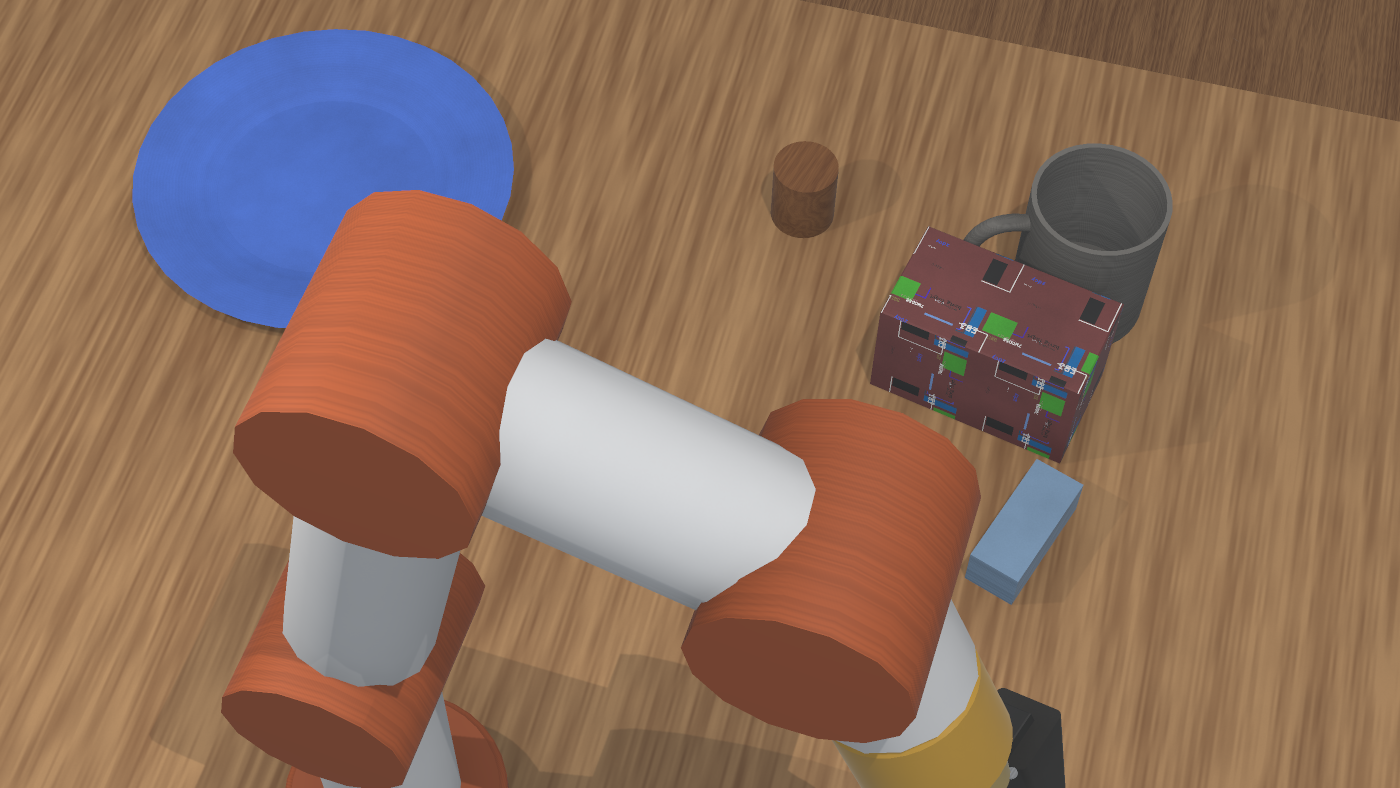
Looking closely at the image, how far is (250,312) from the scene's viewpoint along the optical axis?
125.7 centimetres

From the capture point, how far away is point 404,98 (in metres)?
1.35

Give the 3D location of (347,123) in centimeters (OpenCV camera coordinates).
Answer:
(-21.7, -16.7, 134.6)

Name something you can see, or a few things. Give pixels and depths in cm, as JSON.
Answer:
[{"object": "block", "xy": [1023, 531], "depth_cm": 117.2}, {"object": "box", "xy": [993, 343], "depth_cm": 118.0}]

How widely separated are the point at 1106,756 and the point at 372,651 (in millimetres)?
443

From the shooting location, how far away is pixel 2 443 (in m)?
1.23

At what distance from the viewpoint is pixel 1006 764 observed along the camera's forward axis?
86.8 centimetres

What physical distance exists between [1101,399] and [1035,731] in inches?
15.50

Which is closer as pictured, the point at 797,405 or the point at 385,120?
the point at 797,405

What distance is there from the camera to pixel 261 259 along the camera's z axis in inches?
50.80

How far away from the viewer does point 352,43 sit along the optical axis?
136.7 cm

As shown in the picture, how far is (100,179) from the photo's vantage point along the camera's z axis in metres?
1.33

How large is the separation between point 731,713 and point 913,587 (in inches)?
16.40

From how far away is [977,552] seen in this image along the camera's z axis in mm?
1165

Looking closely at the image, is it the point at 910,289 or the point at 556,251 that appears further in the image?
the point at 556,251

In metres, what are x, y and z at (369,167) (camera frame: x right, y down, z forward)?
(-0.201, -0.138, 1.328)

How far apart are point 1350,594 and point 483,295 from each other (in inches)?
25.71

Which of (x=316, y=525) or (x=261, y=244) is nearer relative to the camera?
(x=316, y=525)
